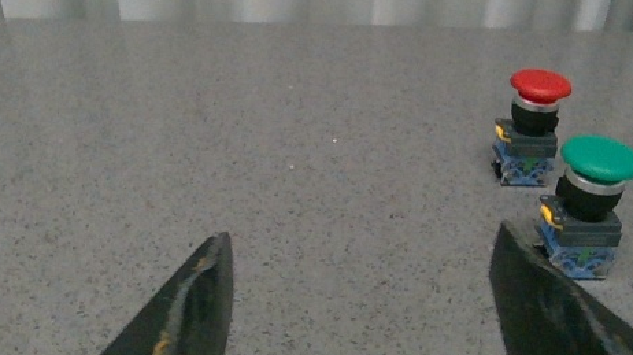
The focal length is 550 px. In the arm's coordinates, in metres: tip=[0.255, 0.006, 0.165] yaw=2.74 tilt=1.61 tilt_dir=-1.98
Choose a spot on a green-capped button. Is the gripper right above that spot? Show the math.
Green-capped button: pixel (599, 158)
Going straight down, the gripper lands: below the picture
Gap right in the picture ≈ 0.141 m
Gap up in the picture ≈ 0.152 m
Picture right, in the arm's axes = (cos(yaw), sin(yaw)) = (cos(2.74), sin(2.74)) = (-0.920, 0.391)
Picture up, in the arm's axes = (-sin(yaw), cos(yaw)) = (-0.391, -0.920)
Move = gap right × picture right + gap up × picture up = 0.141 × (-0.920, 0.391) + 0.152 × (-0.391, -0.920) = (-0.189, -0.085) m
Target = tip + move = (0.255, 0.006) + (-0.189, -0.085) = (0.066, -0.079) m
Length of the move = √((-0.189)² + (-0.085)²) = 0.207 m
Lined up (within 0.02 m)? 0.207 ≥ 0.02, so no
